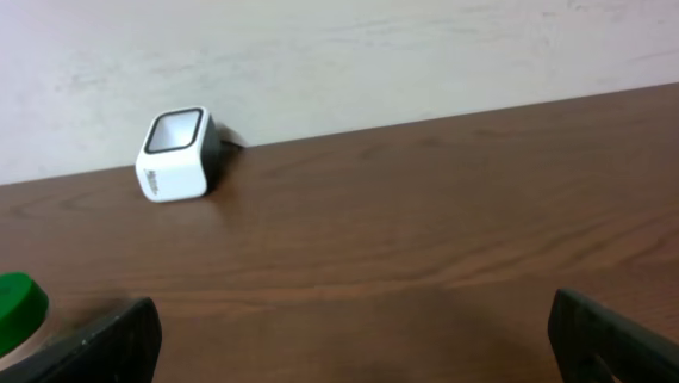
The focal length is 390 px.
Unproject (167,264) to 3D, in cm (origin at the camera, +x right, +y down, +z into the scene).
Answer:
(-17.6, 7.4, 40.0)

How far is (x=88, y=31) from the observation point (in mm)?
536

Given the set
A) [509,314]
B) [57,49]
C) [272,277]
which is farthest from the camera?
[57,49]

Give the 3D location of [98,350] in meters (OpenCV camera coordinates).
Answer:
(-0.048, 0.031, 0.077)

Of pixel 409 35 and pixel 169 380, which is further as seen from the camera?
pixel 409 35

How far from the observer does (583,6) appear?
1.638 ft

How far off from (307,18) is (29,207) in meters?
0.491

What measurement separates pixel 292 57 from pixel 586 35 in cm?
41.0

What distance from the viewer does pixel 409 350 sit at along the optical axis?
0.874 feet

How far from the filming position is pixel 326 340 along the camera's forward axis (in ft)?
0.938

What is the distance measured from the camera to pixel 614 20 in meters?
0.507

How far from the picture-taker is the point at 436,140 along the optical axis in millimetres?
523

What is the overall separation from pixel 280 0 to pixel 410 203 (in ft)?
1.050

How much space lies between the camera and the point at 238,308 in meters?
0.331

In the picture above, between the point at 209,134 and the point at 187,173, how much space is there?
0.070 m

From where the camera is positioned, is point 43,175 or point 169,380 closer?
point 169,380

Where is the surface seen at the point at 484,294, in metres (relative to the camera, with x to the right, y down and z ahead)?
(0.111, 0.079, 0.294)

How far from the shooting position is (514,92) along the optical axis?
0.562 m

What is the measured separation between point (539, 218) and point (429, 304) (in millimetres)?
144

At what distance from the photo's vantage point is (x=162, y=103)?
587mm

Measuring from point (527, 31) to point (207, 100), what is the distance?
467mm

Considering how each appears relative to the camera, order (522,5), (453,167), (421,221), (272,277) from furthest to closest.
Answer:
(522,5) → (453,167) → (421,221) → (272,277)

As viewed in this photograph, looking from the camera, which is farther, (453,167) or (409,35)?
(409,35)
